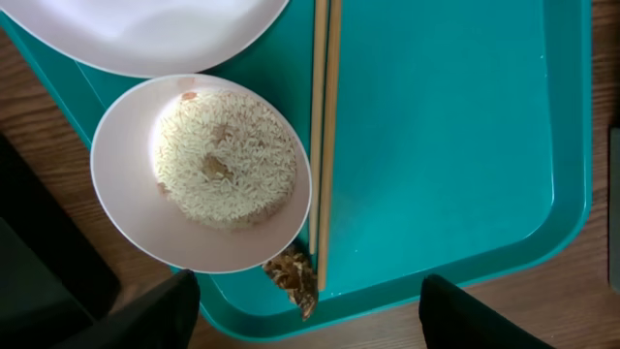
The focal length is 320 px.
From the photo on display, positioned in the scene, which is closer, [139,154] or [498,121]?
[139,154]

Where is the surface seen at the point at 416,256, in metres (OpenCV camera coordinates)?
(0.084, 0.065, 0.252)

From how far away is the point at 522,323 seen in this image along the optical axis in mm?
287

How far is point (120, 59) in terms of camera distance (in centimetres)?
17.4

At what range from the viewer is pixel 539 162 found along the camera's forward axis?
8.73 inches

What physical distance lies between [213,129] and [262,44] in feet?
0.19

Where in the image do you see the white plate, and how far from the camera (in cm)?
(145, 34), 17.8 cm

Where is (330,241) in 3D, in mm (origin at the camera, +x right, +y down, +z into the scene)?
(15, 52, 245)

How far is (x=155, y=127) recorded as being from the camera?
0.616 ft

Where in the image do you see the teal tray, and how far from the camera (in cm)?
(455, 145), 21.5 cm

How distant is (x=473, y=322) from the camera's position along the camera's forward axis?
68mm

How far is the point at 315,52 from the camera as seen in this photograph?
0.615 ft

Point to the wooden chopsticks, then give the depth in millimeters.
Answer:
(325, 136), 207 millimeters

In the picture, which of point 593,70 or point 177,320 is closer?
point 177,320

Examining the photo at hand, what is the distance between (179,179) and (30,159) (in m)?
0.11

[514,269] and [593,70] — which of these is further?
[514,269]

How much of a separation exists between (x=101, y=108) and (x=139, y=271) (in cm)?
13.4

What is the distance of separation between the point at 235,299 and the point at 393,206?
6.04 inches

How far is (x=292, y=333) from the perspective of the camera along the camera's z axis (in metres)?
0.26

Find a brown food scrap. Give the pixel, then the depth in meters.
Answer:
(294, 279), 0.233 meters

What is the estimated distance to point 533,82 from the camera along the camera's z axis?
0.20 metres
